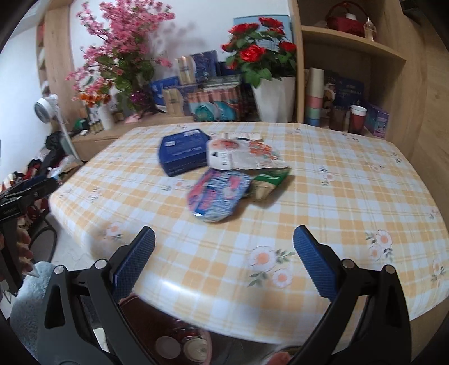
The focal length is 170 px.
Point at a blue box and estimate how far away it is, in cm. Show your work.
Position in the image: (184, 153)
Opposite edges: (158, 159), (206, 146)
Apparent size = √((206 − 158)² + (159 − 146)²) = 50 px
Actual size ≈ 11.6 cm
Depth = focal length × actual size / apparent size = 170 × 11.6 / 50 = 39.4 cm
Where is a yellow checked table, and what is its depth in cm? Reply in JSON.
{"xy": [351, 196], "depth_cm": 26.7}
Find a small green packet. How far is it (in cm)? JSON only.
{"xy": [267, 184], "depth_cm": 29.1}
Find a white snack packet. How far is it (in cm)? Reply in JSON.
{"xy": [241, 156], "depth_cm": 35.8}
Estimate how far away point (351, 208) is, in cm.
24.7
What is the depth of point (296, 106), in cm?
56.4
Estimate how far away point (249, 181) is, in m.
0.29
